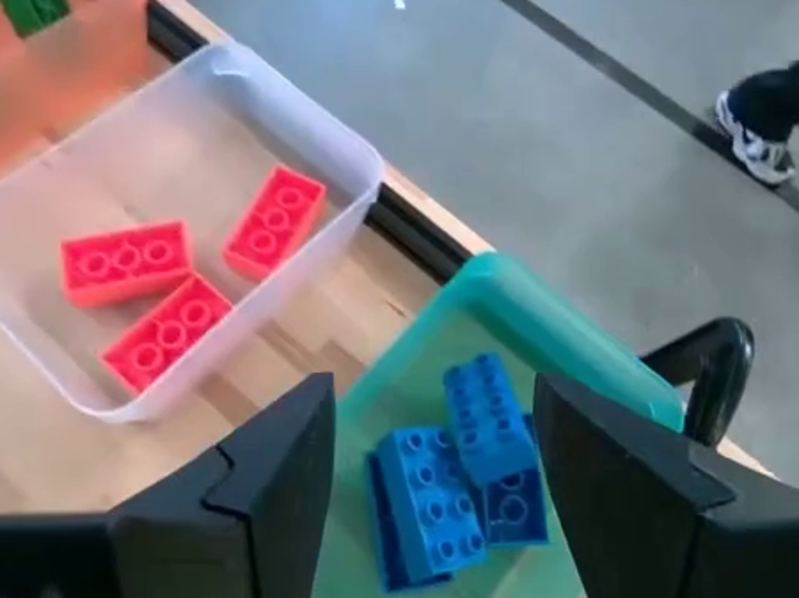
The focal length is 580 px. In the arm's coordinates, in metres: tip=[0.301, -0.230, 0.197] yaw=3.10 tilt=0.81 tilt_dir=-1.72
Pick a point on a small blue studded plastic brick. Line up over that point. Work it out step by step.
Small blue studded plastic brick: at (389, 558)
Spot straight below the gripper: (364, 502)
Offset right in the image: about 0.010 m
Offset up in the image: about -0.026 m
Image right, in the arm's axes = (cos(yaw), sin(yaw)) = (cos(3.10), sin(3.10)) = (-0.999, 0.042)
Image up, in the arm's axes = (-sin(yaw), cos(yaw)) = (-0.042, -0.999)
Move = offset right * image right + offset up * image up = 0.010 * (-0.999, 0.042) + (-0.026) * (-0.042, -0.999) = (-0.009, 0.026) m
Target = tip + move = (0.301, -0.230) + (-0.009, 0.026) = (0.292, -0.204) m
Distance to move = sqrt((-0.009)^2 + 0.026^2) = 0.028 m
Lined up before the move (within 0.02 m)? 0.028 >= 0.02, so no
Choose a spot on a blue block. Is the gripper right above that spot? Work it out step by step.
Blue block: at (492, 437)
Spot straight below the gripper: (364, 502)
Offset right in the image: about 0.054 m
Offset up in the image: about 0.024 m
Image right, in the arm's axes = (cos(yaw), sin(yaw)) = (cos(3.10), sin(3.10)) = (-0.999, 0.042)
Image up, in the arm's axes = (-sin(yaw), cos(yaw)) = (-0.042, -0.999)
Move = offset right * image right + offset up * image up = 0.054 * (-0.999, 0.042) + 0.024 * (-0.042, -0.999) = (-0.055, -0.022) m
Target = tip + move = (0.301, -0.230) + (-0.055, -0.022) = (0.246, -0.252) m
Distance to move = sqrt((-0.055)^2 + (-0.022)^2) = 0.059 m
Lined up (within 0.02 m)? 0.059 >= 0.02, so no
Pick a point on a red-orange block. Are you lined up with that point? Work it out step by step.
Red-orange block: at (166, 332)
Spot straight below the gripper: (364, 502)
Offset right in the image: about -0.105 m
Offset up in the image: about 0.080 m
Image right, in the arm's axes = (cos(yaw), sin(yaw)) = (cos(3.10), sin(3.10)) = (-0.999, 0.042)
Image up, in the arm's axes = (-sin(yaw), cos(yaw)) = (-0.042, -0.999)
Move = offset right * image right + offset up * image up = -0.105 * (-0.999, 0.042) + 0.080 * (-0.042, -0.999) = (0.102, -0.084) m
Target = tip + move = (0.301, -0.230) + (0.102, -0.084) = (0.403, -0.314) m
Distance to move = sqrt(0.102^2 + (-0.084)^2) = 0.132 m
Lined up (within 0.02 m)? 0.132 >= 0.02, so no
